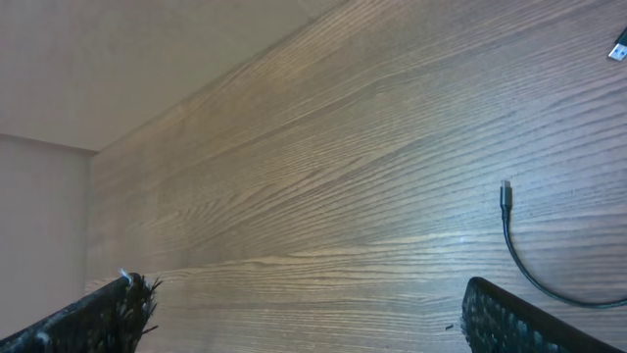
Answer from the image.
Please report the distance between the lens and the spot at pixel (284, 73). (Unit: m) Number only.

0.564

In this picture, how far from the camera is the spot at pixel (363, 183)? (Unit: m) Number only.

0.446

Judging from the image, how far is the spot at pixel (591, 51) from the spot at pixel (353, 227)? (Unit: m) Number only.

0.326

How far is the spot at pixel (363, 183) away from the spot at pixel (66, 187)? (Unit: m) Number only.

0.959

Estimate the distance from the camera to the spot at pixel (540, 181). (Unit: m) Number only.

0.329

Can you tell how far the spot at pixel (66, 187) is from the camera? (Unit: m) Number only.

0.952

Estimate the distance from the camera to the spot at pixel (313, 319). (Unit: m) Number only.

0.466

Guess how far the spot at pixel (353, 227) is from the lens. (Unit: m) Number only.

0.447

